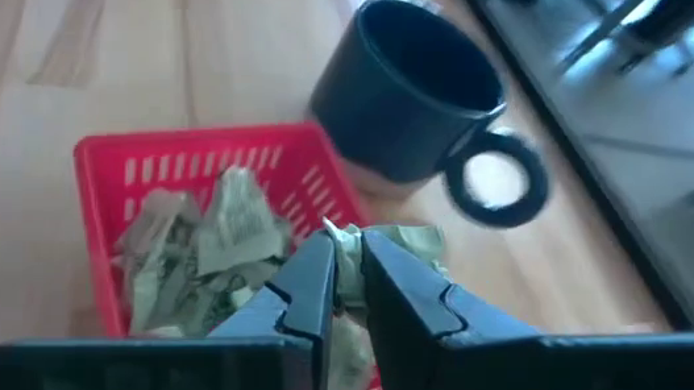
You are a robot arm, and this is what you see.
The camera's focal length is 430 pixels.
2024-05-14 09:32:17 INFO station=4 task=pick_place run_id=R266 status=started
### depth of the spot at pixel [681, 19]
3051 mm.

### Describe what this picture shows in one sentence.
A gripper holds a small pale packet over a wooden table, next to a red plastic basket of similar packets and a dark blue mug.

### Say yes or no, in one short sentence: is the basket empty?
No, the basket has small packets in it.

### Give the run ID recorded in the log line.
R266

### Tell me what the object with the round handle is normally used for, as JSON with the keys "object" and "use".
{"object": "mug", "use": "holding drinks such as coffee or tea"}

